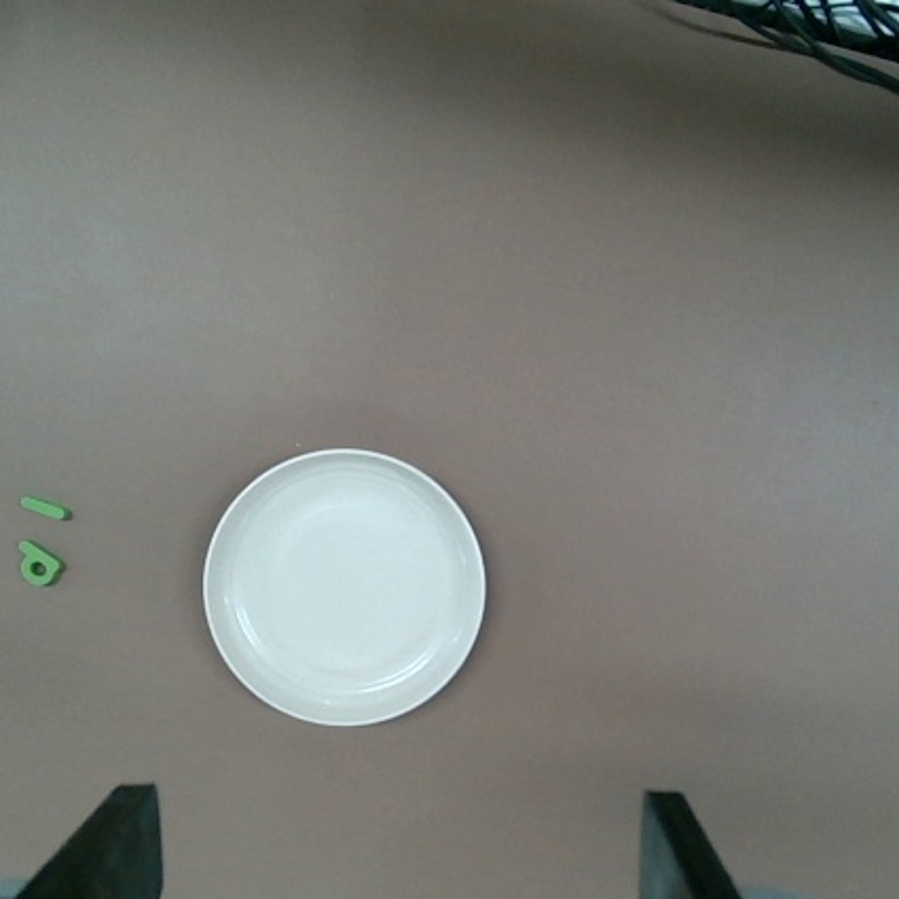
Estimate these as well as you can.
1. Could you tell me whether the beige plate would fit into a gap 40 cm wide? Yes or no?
yes
